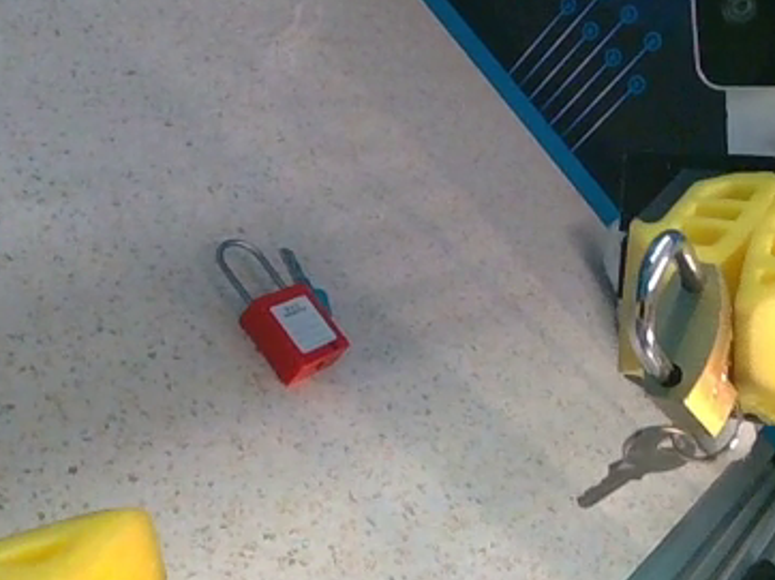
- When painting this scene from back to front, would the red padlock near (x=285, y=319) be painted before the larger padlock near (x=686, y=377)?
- Yes
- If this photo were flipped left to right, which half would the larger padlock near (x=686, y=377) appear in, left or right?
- Left
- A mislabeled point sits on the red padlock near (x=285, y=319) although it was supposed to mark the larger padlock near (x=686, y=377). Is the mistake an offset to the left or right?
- Left
